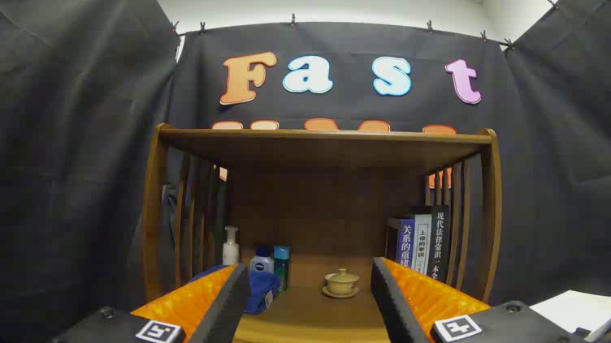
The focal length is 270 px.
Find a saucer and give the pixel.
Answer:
[341,293]

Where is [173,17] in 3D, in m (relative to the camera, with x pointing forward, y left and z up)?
(1.890, 1.279, 1.655)

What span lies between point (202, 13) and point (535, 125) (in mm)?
2819

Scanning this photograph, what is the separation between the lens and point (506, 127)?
1307 millimetres

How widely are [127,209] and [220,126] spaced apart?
861mm

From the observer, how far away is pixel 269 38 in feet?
5.392

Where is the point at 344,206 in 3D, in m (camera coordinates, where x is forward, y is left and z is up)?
(0.712, -0.104, -0.109)

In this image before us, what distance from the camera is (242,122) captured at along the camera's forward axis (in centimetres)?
154.8

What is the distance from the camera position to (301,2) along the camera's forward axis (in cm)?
185.7

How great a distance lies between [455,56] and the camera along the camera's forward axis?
1522 mm

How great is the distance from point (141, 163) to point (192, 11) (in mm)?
1943

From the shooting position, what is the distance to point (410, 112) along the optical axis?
57.85 inches

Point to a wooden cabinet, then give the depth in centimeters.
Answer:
[322, 212], 71.6 centimeters

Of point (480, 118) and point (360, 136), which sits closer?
point (360, 136)

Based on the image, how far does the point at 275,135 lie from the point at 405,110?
1304 millimetres

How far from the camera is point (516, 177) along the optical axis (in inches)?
46.95

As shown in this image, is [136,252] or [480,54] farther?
[480,54]

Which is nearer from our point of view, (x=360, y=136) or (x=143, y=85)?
(x=360, y=136)

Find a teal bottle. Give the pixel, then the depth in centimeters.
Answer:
[281,260], 64.6 centimeters

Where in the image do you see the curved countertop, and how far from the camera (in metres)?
[305, 323], 0.447 metres

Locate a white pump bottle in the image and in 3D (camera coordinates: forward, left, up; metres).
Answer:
(230, 246), at (0.666, 0.200, -0.232)

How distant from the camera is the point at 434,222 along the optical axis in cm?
46.4

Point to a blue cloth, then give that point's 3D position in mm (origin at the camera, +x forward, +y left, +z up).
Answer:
[258,285], at (514, 100, -281)
